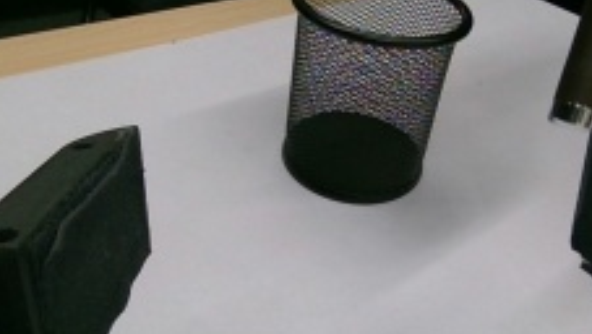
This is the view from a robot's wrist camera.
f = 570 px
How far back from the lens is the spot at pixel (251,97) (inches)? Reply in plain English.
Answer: Roughly 14.8 inches.
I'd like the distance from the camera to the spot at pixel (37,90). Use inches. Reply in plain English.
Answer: Close to 14.2 inches.
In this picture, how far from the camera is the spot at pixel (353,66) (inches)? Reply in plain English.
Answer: The spot at pixel (353,66) sits about 10.0 inches away.
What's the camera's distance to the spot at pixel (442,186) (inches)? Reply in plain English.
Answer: It's 12.6 inches away.
